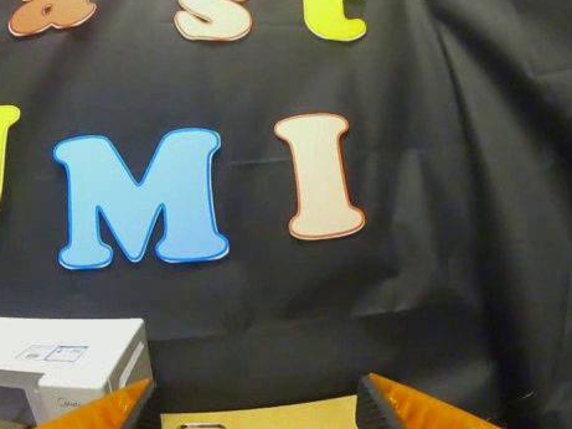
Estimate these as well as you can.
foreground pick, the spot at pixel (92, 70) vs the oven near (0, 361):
The oven near (0, 361)
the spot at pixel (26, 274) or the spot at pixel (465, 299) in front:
The spot at pixel (26, 274)
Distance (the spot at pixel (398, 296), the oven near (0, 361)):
779 millimetres
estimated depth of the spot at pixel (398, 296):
857 millimetres
